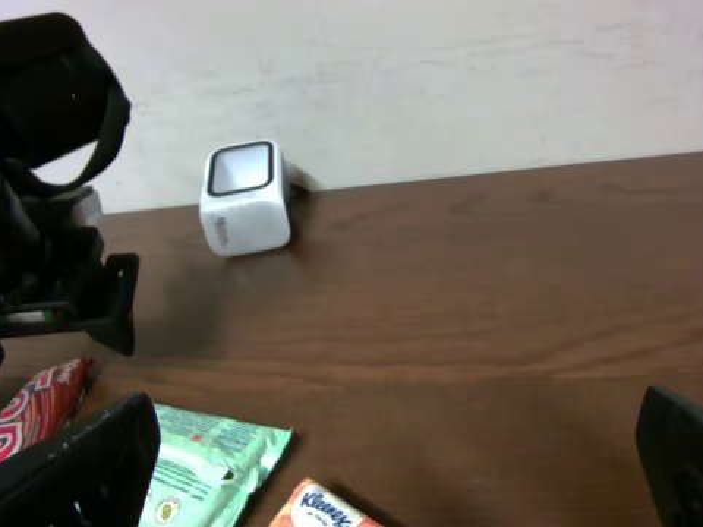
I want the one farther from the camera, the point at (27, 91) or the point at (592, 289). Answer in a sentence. Seen from the camera, of the point at (27, 91) and the point at (592, 289) the further one is the point at (592, 289).
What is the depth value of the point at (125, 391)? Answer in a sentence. The distance between the lens and the point at (125, 391) is 37.1 centimeters.
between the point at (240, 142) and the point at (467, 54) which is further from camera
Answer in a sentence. Seen from the camera, of the point at (240, 142) and the point at (467, 54) the further one is the point at (240, 142).
